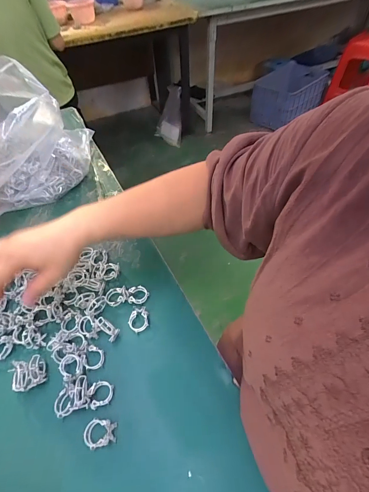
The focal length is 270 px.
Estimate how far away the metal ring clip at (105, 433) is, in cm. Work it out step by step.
Opposite edges: (83, 434), (115, 435)
True size ≈ 3.4 cm
Size in pixels = sqrt((115 - 83)^2 + (435 - 434)^2) = 32 px
Distance = focal length * true size / size in pixels = 270 * 3.4 / 32 = 28.7 cm
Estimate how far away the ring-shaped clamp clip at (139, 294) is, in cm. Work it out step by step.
Opposite edges: (128, 295), (149, 295)
True size ≈ 3.0 cm
Size in pixels = 149 - 128 = 21 px
Distance = focal length * true size / size in pixels = 270 * 3.0 / 21 = 38.6 cm
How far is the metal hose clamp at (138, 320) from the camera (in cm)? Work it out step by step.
Opposite edges: (138, 307), (138, 333)
True size ≈ 3.5 cm
Size in pixels = 333 - 307 = 26 px
Distance = focal length * true size / size in pixels = 270 * 3.5 / 26 = 36.3 cm
